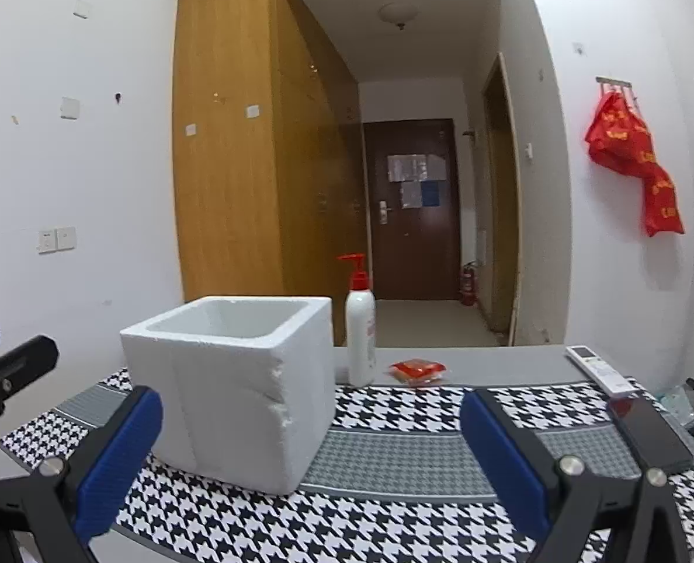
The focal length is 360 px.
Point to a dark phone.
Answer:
[649, 432]

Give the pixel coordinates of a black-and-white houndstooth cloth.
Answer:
[427,525]

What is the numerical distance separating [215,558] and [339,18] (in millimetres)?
3052

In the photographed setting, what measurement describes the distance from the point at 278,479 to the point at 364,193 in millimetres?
3828

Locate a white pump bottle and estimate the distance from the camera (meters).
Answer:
[360,333], 0.517 meters

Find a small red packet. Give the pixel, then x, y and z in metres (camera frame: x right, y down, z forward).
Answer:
(416, 369), at (0.109, 0.135, 0.535)

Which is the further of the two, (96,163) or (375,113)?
(375,113)

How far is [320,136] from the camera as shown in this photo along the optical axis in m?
2.24

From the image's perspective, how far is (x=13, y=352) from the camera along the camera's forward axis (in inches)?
4.26

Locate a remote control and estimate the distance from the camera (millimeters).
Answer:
(599, 368), 460 millimeters

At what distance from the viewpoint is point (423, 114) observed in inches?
145.31

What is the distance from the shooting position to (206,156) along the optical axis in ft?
5.26

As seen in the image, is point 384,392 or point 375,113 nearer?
point 384,392

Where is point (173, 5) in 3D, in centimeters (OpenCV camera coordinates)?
(-95.0, -162.3, 142.7)

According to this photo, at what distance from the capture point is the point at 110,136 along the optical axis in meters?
1.21

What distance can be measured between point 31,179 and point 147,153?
0.67 m

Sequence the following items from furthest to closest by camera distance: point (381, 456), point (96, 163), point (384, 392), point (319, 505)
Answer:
point (96, 163) → point (384, 392) → point (381, 456) → point (319, 505)

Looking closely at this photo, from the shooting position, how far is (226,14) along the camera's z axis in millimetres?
1430

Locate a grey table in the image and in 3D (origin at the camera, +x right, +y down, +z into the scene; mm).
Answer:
(485, 356), at (255, 135, 610)

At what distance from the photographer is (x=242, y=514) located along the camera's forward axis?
27.1 cm

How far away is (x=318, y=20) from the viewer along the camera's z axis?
7.343ft

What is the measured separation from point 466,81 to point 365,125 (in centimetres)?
128.2

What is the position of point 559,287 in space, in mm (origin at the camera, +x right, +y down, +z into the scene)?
(950, 25, 1395)
